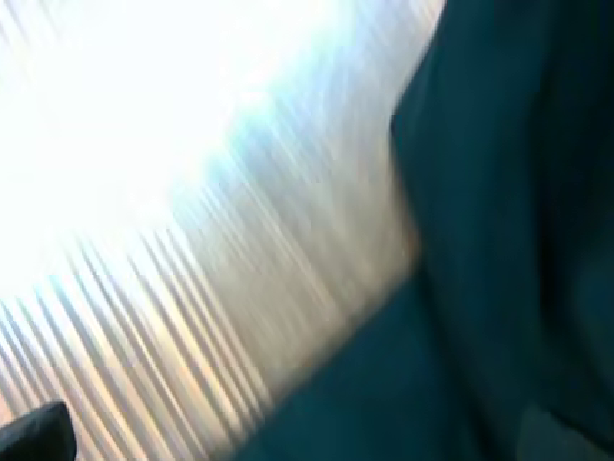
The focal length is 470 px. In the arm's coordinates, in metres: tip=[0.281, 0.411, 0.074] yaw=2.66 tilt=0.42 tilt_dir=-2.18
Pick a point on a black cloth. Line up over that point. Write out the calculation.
Black cloth: pixel (578, 308)
Spot straight below the gripper: (294, 342)
Offset right in the picture ≈ 0.106 m
Offset up in the picture ≈ 0.015 m
Picture right, in the arm's axes = (cos(yaw), sin(yaw)) = (cos(2.66), sin(2.66)) = (-0.886, 0.463)
Picture up, in the arm's axes = (-sin(yaw), cos(yaw)) = (-0.463, -0.886)
Move = offset right · picture right + offset up · picture up = 0.106 · (-0.886, 0.463) + 0.015 · (-0.463, -0.886) = (-0.101, 0.036) m
Goal = tip + move = (0.281, 0.411) + (-0.101, 0.036) = (0.180, 0.447) m
Length of the move = √((-0.101)² + 0.036²) = 0.107 m
Lined up to begin with (within 0.02 m)? 0.107 ≥ 0.02, so no
